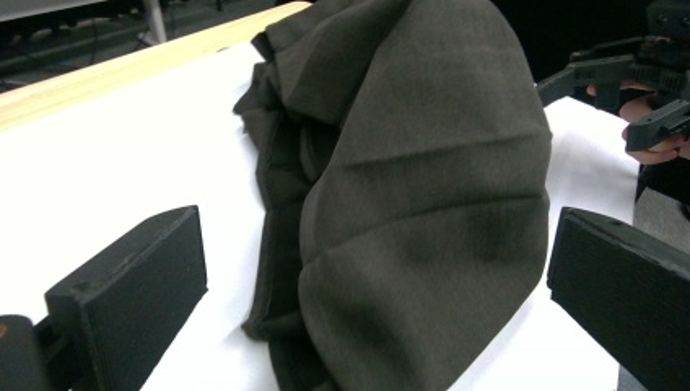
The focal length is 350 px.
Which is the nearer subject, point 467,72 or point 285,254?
point 467,72

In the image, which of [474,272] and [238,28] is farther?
[238,28]

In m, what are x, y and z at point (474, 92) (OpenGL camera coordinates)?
(0.068, 0.055, -0.186)

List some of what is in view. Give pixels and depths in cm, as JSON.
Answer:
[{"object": "dark garment", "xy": [407, 196], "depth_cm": 18.9}]

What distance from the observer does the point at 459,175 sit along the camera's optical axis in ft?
0.60

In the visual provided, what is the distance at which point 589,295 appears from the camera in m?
0.08

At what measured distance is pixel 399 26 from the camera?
195 mm

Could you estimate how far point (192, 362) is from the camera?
0.22 m

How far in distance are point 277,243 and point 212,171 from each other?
11.0 cm

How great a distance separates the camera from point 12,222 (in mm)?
261

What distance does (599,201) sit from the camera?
0.38m

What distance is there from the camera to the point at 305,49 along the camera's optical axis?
252mm

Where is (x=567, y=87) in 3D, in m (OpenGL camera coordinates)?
(0.206, 0.101, -0.326)

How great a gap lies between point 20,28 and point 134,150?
74.53 inches

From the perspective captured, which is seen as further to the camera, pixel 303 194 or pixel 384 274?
pixel 303 194

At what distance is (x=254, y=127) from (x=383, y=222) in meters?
0.20

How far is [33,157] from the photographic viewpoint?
0.30 metres

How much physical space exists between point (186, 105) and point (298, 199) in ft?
0.66
